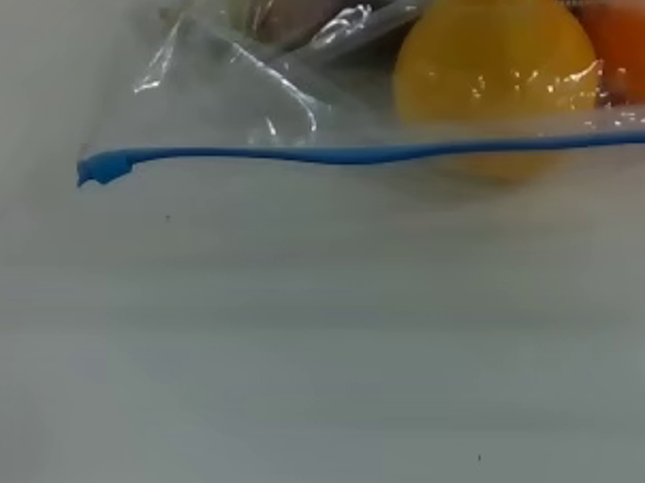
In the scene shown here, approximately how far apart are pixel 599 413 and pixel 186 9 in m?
0.230

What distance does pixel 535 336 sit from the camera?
40.7cm

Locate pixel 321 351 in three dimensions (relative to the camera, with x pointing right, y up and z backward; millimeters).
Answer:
(0, -34, -401)

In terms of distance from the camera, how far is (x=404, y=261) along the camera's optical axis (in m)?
0.428

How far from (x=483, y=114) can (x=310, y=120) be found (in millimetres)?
61

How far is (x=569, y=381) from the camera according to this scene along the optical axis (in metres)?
0.395

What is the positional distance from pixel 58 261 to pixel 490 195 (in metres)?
0.148

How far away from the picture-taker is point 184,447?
37.5cm

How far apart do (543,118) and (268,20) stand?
105 millimetres

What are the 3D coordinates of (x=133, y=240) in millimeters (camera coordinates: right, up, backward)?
(-62, 0, -433)

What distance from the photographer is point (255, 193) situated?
44.9cm

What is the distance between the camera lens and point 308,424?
0.381 m

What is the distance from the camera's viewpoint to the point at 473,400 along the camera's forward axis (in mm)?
389

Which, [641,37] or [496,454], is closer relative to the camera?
[496,454]

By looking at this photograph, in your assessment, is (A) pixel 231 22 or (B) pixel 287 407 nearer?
(B) pixel 287 407

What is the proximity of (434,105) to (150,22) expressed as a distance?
130 millimetres

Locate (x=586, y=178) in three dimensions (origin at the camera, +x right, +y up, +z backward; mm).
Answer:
(93, 22, -459)

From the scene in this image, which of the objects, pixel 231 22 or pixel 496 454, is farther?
pixel 231 22

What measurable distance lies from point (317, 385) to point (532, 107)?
129 mm

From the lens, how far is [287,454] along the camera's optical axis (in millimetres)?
374

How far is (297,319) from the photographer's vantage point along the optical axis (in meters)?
0.410
